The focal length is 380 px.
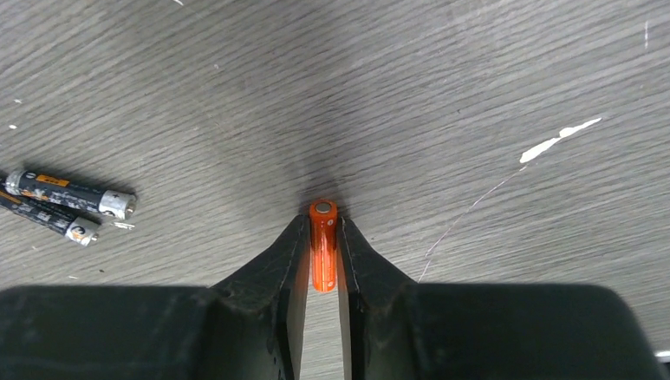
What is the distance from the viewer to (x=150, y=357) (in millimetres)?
31

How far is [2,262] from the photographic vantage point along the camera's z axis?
0.556 feet

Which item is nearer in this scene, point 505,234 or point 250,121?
point 250,121

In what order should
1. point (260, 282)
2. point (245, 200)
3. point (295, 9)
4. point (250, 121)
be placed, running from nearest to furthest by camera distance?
1. point (260, 282)
2. point (295, 9)
3. point (250, 121)
4. point (245, 200)

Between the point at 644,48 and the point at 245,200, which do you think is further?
the point at 245,200

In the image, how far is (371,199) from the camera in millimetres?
143

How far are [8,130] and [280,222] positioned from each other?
10.2 cm

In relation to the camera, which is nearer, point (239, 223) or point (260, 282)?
point (260, 282)

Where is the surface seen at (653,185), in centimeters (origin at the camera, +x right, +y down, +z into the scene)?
(11.6, -0.2, 13.7)

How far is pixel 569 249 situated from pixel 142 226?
17.8 cm

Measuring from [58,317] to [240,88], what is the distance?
96 millimetres

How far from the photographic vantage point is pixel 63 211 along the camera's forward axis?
0.475 feet

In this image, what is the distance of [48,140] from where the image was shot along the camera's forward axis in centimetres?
13.1

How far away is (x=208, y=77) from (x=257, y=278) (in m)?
0.068

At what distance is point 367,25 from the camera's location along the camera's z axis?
0.349 feet

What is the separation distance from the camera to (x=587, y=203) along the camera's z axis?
0.142 metres

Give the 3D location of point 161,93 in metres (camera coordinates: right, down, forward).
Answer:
(-0.056, -0.031, 0.120)

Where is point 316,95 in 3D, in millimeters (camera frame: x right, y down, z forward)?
(-6, -30, 119)

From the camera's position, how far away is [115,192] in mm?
140

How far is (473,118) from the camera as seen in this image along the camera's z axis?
0.123 metres

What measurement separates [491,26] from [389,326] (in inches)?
3.76

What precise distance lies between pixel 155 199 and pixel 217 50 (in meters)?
0.067

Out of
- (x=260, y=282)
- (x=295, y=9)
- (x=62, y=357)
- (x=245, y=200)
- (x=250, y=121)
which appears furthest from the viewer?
(x=245, y=200)
